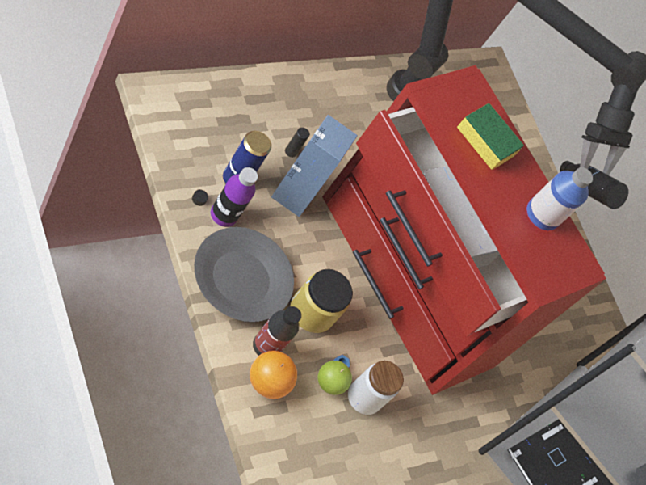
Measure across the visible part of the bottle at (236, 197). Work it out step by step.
Physical size ≈ 5.2 cm
Edges: (222, 188), (247, 204)
Apparent size = √((247 − 222)² + (204 − 188)²) = 30 px
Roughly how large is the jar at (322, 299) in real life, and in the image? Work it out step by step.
Physical size ≈ 11.8 cm
Edges: (300, 324), (344, 275)
Apparent size = √((344 − 300)² + (324 − 275)²) = 66 px
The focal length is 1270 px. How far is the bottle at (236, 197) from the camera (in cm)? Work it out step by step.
Depth = focal length × physical size ÷ apparent size = 1270 × 5.2 ÷ 30 = 220.1 cm
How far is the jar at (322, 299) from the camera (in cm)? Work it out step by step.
Depth = focal length × physical size ÷ apparent size = 1270 × 11.8 ÷ 66 = 227.1 cm
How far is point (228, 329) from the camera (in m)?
2.230
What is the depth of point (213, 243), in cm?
228.2
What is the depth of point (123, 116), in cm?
265.3
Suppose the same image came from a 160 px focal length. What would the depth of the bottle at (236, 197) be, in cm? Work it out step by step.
Depth = focal length × physical size ÷ apparent size = 160 × 5.2 ÷ 30 = 27.7 cm
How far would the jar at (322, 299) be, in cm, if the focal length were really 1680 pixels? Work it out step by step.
Depth = focal length × physical size ÷ apparent size = 1680 × 11.8 ÷ 66 = 300.4 cm
